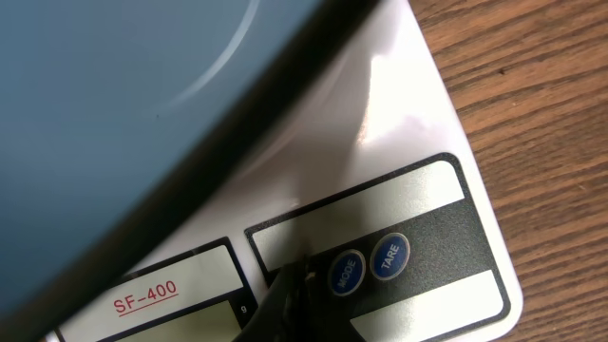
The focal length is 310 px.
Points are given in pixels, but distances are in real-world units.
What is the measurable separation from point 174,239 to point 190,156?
2.8 centimetres

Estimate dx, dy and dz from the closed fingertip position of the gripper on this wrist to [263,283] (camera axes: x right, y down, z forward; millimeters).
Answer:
(-12, 2, 4)

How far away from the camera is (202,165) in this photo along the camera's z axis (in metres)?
0.101

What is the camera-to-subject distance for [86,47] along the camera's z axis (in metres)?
0.106

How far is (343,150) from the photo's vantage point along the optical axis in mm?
96

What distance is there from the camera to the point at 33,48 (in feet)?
0.356

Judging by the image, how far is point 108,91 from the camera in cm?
10.6

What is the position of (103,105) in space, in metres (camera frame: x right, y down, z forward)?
(-0.070, -0.023, 0.106)

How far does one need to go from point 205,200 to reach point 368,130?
0.184ft

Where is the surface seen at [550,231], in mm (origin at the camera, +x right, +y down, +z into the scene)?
(87, 21, 108)

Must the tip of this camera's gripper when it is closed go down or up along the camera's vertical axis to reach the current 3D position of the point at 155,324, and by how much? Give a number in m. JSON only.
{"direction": "down", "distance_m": 0.017}

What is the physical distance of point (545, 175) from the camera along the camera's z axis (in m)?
0.108

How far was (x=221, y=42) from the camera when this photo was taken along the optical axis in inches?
4.03

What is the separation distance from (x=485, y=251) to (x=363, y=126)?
54 millimetres

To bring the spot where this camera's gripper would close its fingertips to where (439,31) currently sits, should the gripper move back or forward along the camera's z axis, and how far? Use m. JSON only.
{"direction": "forward", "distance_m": 0.019}

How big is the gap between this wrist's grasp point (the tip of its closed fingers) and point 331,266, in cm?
1.0

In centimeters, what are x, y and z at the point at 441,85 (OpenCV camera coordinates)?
(4.1, -2.6, 9.3)

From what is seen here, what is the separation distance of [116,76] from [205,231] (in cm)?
6.2

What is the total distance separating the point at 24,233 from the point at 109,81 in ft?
0.206

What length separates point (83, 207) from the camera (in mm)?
107

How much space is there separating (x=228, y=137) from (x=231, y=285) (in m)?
0.048

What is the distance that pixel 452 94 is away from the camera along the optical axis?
113 millimetres
